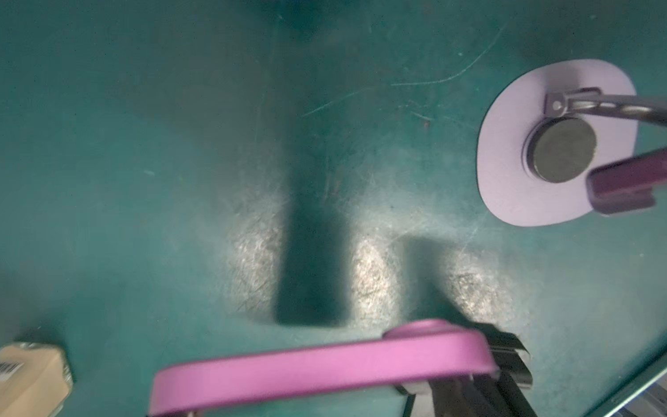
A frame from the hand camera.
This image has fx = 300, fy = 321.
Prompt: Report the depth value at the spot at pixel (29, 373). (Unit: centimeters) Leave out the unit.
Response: 17.8

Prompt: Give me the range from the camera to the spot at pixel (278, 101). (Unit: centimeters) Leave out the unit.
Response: 15.8

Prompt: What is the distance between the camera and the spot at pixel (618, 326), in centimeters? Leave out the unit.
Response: 21.0

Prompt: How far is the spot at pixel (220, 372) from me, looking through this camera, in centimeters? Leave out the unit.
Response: 6.4

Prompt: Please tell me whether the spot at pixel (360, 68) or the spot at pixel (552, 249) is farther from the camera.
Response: spot at pixel (552, 249)

